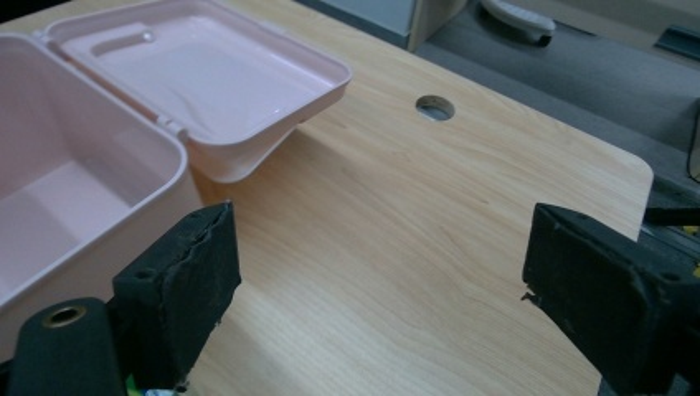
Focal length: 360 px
Find the depth of the spot at pixel (397, 202). [cm]
36.1 cm
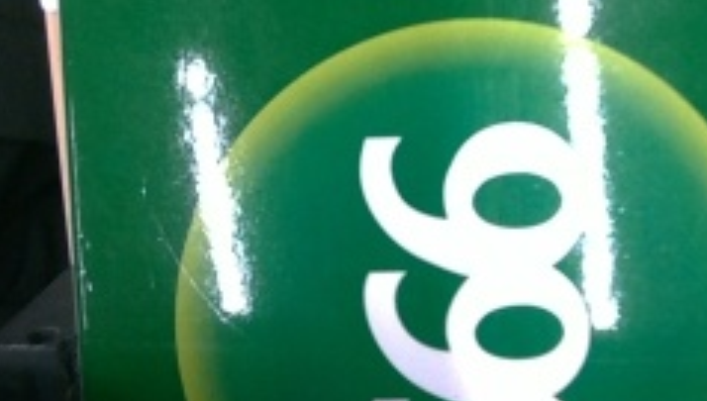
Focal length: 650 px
Find the depth of the spot at pixel (301, 138). [cm]
6.3 cm
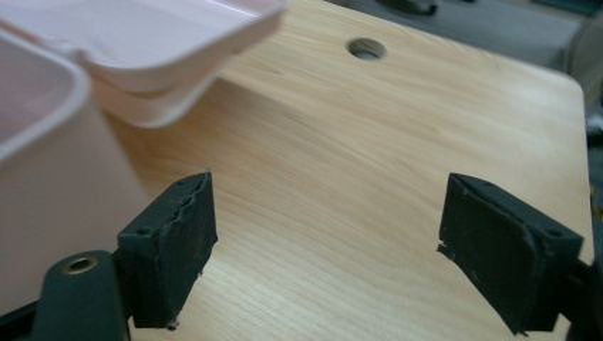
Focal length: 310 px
Find the depth of the spot at pixel (507, 311). [cm]
7.1 cm
